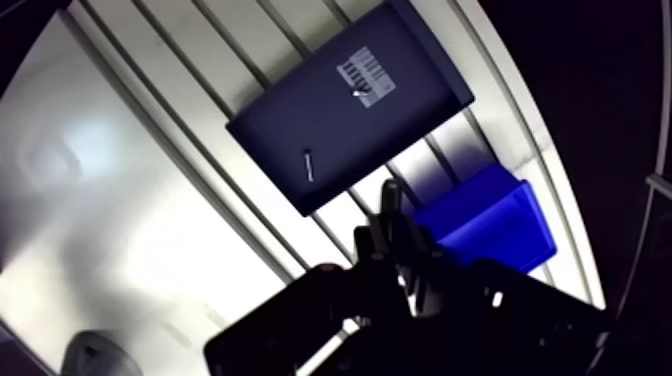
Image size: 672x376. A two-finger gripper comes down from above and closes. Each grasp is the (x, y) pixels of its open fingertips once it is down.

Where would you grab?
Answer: [[511, 209], [541, 188]]

